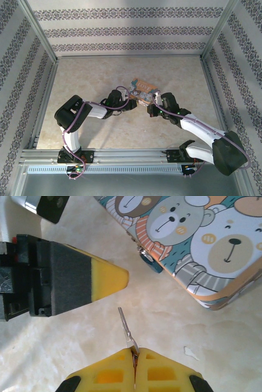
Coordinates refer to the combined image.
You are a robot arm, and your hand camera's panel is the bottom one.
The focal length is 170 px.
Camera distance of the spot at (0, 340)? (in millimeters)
Approximately 341 mm
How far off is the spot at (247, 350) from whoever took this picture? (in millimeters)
Approximately 141 mm
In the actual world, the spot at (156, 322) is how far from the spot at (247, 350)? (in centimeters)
Approximately 8.7 cm
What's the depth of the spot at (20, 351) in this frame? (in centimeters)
Approximately 29.9 cm
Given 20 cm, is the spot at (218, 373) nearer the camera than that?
Yes
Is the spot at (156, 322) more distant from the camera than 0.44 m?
No
